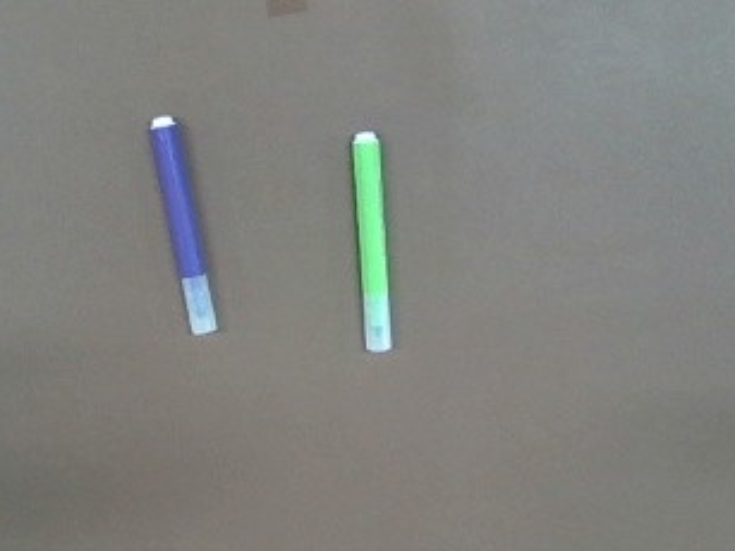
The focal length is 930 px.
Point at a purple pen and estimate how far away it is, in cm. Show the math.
Pixel: (166, 130)
Endpoints: (162, 118), (205, 335)
Size in pixels = sqrt((205 - 162)^2 + (335 - 118)^2) = 221 px
Real size ≈ 13.4 cm
Depth = focal length * real size / size in pixels = 930 * 13.4 / 221 = 56.4 cm
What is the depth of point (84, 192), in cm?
56.5
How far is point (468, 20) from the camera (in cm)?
55.3
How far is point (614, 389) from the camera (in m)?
0.58
